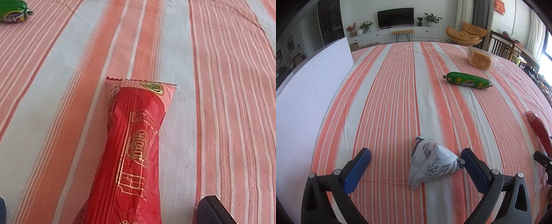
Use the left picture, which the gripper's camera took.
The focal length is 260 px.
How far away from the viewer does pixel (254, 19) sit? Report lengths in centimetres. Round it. 26 centimetres.
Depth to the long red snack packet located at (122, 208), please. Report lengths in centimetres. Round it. 8 centimetres.
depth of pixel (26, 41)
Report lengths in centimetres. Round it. 19 centimetres.
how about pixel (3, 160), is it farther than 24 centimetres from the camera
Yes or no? No.
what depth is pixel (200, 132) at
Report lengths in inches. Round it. 6 inches.
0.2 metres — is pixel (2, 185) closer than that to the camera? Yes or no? Yes.
